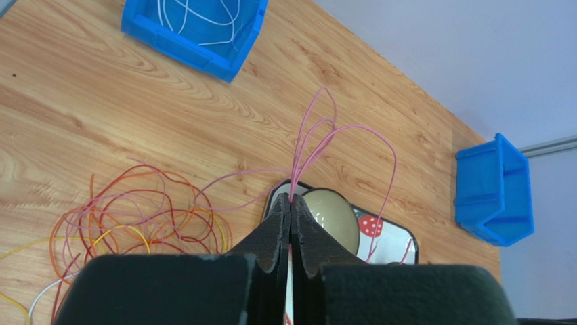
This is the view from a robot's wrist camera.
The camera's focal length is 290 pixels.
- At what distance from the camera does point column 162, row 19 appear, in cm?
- About 42 cm
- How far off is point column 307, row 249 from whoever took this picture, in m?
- About 0.08 m
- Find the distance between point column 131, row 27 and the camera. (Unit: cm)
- About 36 cm
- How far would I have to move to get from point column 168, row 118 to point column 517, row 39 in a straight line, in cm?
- About 69 cm
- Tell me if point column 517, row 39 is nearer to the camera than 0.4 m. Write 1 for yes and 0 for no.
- 0
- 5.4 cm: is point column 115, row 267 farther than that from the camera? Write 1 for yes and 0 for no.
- 0
